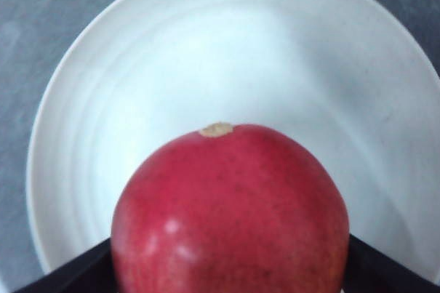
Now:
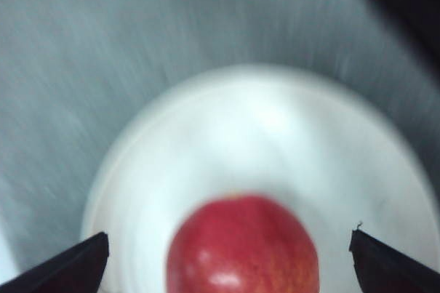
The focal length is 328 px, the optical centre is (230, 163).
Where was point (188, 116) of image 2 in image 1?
[150, 17]
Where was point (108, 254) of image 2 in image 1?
on the gripper
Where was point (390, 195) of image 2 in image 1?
[399, 115]
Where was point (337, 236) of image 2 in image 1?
[331, 164]
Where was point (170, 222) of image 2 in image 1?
[135, 151]
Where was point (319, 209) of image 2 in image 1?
[312, 133]
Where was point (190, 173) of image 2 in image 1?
[157, 92]
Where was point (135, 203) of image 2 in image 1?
[91, 129]
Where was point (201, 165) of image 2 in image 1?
[169, 81]
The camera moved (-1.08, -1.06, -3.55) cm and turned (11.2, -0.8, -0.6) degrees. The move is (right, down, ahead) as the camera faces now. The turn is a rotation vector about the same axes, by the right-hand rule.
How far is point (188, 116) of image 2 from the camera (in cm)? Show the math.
Match in image 1: (150, 17)
Lens distortion: small
With the camera's turn undone = (150, 17) rotated by (-11.2, 0.8, 0.6) degrees = (161, 88)
Disparity in y = 88 - 116 = -28 px
Pixels from centre = 88 - 163 = -75 px
Depth = (focal length × move down - pixels from centre × move ahead) / disparity = (328 × (-1.06) - (-75) × (-3.55)) / (-28) = (-347.68 - 266.25) / (-28) = -613.93 / (-28) = 21.9 cm
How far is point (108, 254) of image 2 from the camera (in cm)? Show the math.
Match in image 1: it moves with the camera, so can't triangulate
Depth by eye ≈ 11.1 cm
